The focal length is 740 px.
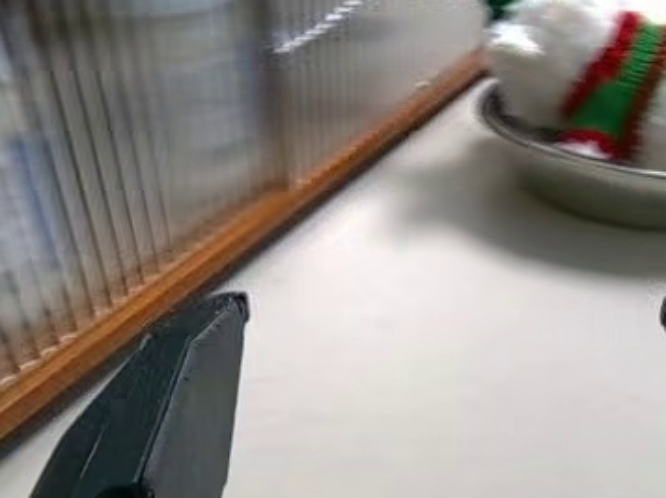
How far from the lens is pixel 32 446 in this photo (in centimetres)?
22.2

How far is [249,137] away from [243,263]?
0.051m

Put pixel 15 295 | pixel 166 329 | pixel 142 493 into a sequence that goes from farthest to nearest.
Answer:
1. pixel 15 295
2. pixel 166 329
3. pixel 142 493

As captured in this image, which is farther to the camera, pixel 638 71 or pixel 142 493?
pixel 638 71

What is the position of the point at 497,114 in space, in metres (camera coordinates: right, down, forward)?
(0.083, -0.068, 0.367)

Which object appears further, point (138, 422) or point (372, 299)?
point (372, 299)

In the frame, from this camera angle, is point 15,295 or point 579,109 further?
point 579,109

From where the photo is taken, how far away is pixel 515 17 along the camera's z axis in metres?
0.338

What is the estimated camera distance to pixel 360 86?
35.3 centimetres

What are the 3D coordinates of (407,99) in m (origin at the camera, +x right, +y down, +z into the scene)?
(0.041, -0.080, 0.396)

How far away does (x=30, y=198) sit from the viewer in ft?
0.746

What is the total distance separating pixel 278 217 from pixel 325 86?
62 millimetres

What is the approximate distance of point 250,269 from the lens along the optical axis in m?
0.300

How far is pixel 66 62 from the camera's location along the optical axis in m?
0.224

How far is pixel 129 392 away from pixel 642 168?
30.3cm

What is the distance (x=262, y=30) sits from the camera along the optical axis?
0.283m

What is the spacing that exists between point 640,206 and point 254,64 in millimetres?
176

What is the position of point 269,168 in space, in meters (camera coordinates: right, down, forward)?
(-0.026, -0.033, 0.313)

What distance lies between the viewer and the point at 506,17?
13.75 inches

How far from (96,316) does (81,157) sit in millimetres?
56

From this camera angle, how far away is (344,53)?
332 mm

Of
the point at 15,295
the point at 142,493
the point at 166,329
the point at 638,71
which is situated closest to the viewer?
the point at 142,493

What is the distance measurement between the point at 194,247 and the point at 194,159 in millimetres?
35
